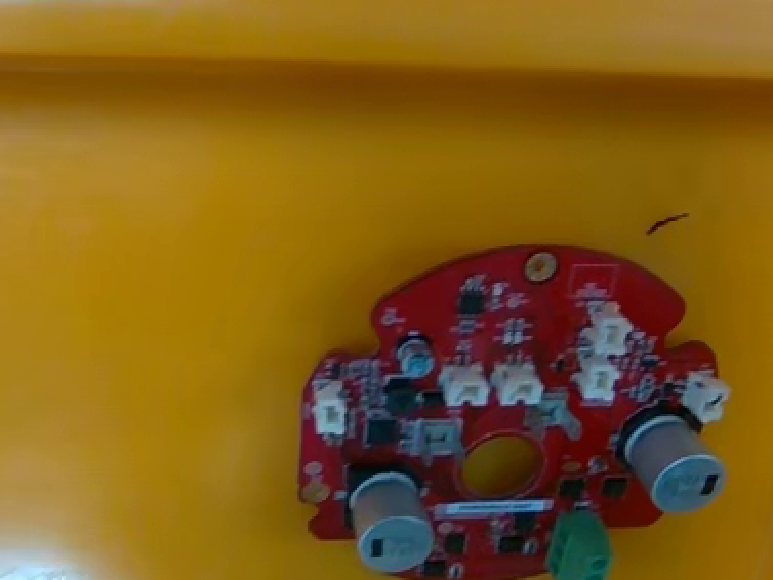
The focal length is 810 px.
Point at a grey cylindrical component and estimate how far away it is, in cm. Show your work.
Position in the image: (390, 523)
Endpoints: (378, 474), (403, 571)
Size in the image = sqrt((403 - 378)**2 + (571 - 474)**2) = 100 px
Actual size ~ 2.1 cm
Depth = focal length * actual size / size in the image = 810 * 2.1 / 100 = 17.0 cm
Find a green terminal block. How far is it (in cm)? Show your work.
Position in the image: (579, 554)
Endpoints: (550, 547), (610, 564)
Size in the image = sqrt((610 - 550)**2 + (564 - 547)**2) = 62 px
Actual size ~ 1.4 cm
Depth = focal length * actual size / size in the image = 810 * 1.4 / 62 = 18.3 cm
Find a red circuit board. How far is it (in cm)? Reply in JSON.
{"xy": [503, 304], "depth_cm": 16.2}
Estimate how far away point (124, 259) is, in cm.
16.3
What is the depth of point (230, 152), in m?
0.158
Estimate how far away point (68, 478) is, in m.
0.180
